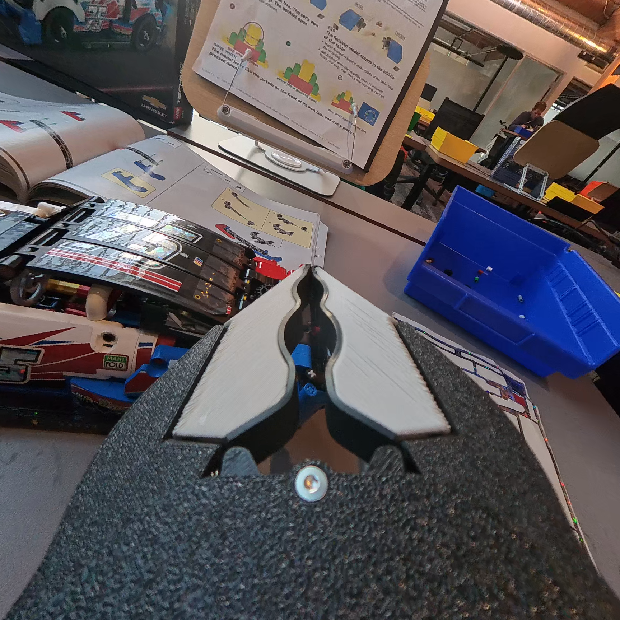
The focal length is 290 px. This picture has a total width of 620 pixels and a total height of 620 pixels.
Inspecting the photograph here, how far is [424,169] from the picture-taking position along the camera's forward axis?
183.9 cm

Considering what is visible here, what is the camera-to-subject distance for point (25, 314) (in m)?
0.126

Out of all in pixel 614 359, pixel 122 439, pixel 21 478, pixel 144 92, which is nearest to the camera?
pixel 122 439

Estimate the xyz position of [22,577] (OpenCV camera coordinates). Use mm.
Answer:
(-104, 96, 111)

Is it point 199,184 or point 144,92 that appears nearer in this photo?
point 199,184

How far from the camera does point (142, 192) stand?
0.885 ft

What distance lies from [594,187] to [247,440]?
17.850 feet

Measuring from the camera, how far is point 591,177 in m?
4.771

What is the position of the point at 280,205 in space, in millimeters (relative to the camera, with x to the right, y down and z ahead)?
(-42, -152, 412)

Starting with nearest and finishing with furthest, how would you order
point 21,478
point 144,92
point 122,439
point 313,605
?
point 313,605 < point 122,439 < point 21,478 < point 144,92

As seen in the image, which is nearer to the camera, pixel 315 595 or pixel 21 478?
pixel 315 595

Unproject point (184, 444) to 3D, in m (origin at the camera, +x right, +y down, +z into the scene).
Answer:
(-0.027, 0.028, 0.063)

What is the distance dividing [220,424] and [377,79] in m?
0.541

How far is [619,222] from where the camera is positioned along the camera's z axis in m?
2.693

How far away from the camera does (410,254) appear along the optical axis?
0.465 meters

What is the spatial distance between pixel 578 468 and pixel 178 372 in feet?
1.106

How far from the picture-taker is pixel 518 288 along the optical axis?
52.2 centimetres

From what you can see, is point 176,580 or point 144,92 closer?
point 176,580

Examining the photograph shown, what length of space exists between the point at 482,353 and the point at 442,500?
12.90 inches

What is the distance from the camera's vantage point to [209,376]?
0.257 feet

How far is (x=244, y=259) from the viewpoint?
0.193 meters

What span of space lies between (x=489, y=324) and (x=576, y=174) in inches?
261.56

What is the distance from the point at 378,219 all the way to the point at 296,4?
335mm
